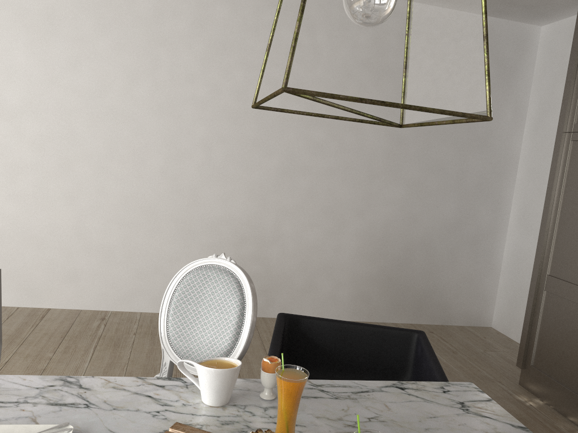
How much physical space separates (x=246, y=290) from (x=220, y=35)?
226 centimetres

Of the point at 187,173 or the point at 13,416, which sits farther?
the point at 187,173

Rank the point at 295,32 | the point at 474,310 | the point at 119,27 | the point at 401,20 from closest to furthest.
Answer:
the point at 295,32, the point at 119,27, the point at 401,20, the point at 474,310

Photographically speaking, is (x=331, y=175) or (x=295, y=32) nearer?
(x=295, y=32)

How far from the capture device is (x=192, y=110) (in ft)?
11.0

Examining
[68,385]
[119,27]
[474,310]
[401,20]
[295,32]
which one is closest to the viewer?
[295,32]

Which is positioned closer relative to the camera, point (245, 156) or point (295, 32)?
point (295, 32)

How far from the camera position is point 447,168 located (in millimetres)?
3798

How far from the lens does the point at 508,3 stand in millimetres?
3376

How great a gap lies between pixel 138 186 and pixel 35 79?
2.97 ft

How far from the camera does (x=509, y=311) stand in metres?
3.87

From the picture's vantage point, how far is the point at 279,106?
3478 mm

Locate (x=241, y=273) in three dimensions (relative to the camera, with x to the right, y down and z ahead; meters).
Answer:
(-0.16, 0.19, 1.66)

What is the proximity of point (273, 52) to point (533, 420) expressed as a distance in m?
2.69

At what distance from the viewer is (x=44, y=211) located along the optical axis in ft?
10.7

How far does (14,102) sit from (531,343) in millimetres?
3445

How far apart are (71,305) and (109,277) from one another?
1.03 feet

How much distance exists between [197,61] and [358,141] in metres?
1.25

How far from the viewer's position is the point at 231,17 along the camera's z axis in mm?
3330

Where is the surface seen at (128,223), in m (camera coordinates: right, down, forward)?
(-1.08, 0.05, 3.38)

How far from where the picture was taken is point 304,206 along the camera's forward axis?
3.61 metres

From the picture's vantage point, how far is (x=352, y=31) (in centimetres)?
351

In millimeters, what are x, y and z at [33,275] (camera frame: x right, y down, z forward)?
(-1687, 390, 3306)
